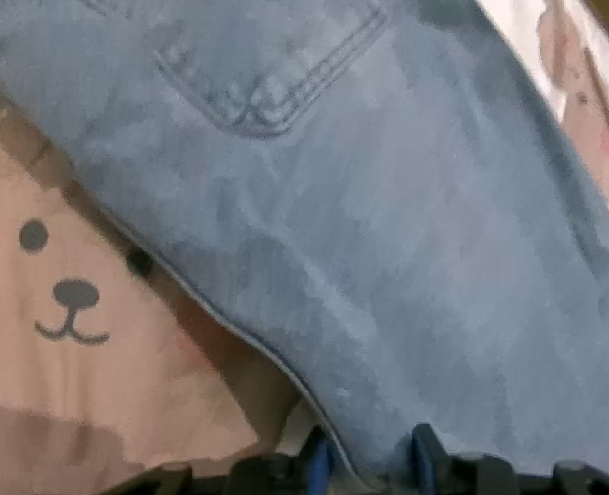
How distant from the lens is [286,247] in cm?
17.6

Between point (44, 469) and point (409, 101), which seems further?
point (409, 101)

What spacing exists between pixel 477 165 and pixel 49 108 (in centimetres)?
21.9

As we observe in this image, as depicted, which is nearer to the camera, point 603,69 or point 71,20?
point 71,20

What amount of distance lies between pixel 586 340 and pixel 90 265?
30.6 cm

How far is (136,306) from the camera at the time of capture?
0.496 ft

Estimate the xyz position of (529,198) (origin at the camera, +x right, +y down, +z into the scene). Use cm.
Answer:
(14.3, -3.5, 27.2)

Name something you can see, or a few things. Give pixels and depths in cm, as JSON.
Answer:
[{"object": "bear-print sheet", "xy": [2, 288], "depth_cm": 13.0}]

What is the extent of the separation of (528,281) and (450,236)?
2.79 inches

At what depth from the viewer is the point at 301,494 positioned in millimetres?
88

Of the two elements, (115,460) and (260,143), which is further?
(260,143)

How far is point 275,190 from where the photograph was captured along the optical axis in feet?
0.595

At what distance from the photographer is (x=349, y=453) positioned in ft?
0.443

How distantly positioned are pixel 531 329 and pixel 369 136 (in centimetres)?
15.1

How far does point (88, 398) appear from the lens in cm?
13.6

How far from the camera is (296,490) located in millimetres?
89

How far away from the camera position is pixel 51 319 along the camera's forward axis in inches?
5.35

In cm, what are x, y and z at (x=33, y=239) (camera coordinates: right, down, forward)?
(-9.3, -0.6, 13.8)
